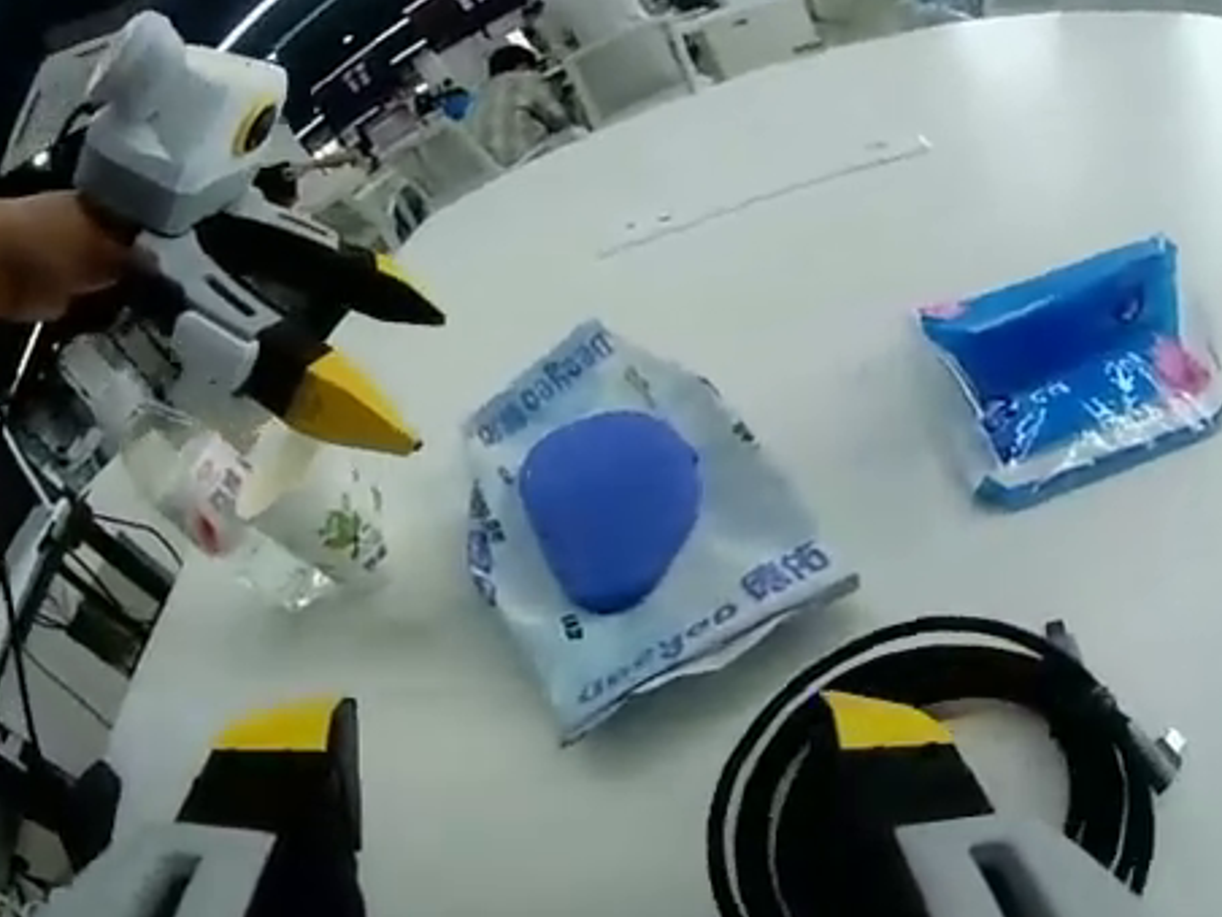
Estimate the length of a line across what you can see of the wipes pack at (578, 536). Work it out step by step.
Real size ≈ 12.8 cm
Edges: (482, 592), (752, 437)
Size in pixels = √((752 - 482)² + (592 - 437)²) = 311 px
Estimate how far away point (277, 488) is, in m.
0.263
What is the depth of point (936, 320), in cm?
17.1
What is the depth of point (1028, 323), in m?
0.153
